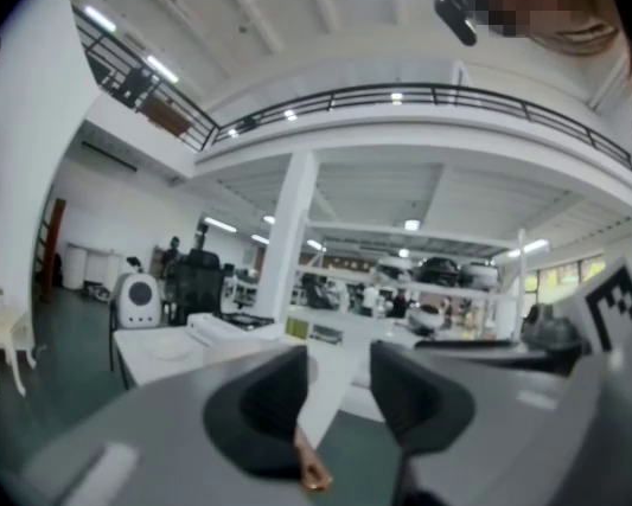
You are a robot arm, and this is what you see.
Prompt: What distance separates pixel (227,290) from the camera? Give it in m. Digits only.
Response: 6.30

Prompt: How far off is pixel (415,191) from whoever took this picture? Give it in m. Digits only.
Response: 2.36

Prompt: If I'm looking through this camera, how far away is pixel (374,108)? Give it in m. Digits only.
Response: 1.43

